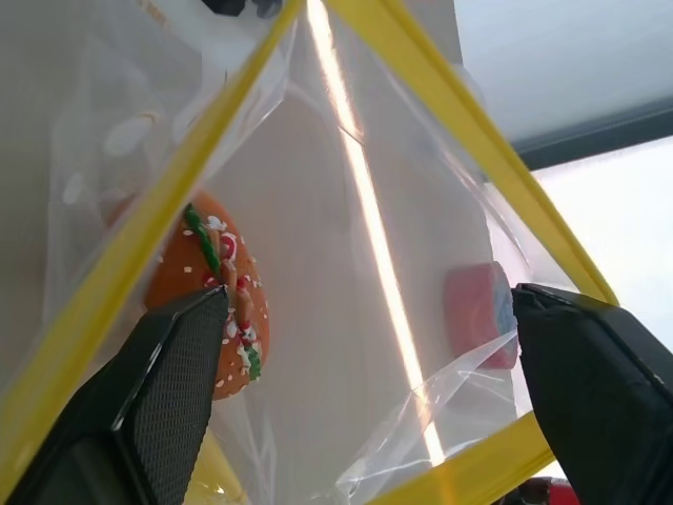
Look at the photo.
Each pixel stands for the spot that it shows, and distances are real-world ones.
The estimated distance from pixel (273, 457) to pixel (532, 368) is 14 centimeters.
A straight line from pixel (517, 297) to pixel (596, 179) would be 88 centimeters long.
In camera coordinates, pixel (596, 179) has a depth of 82 centimeters.
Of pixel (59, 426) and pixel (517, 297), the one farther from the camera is pixel (517, 297).
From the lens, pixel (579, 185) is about 83 centimeters away.
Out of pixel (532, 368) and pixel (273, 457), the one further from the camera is pixel (273, 457).
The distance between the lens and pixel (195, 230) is 14 centimeters.
